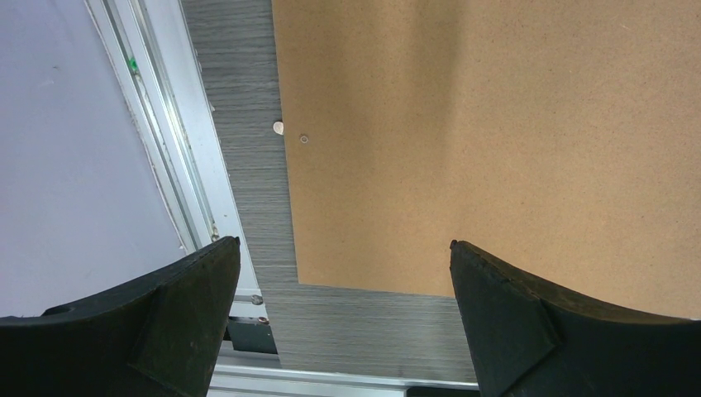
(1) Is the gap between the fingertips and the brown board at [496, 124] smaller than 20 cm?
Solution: Yes.
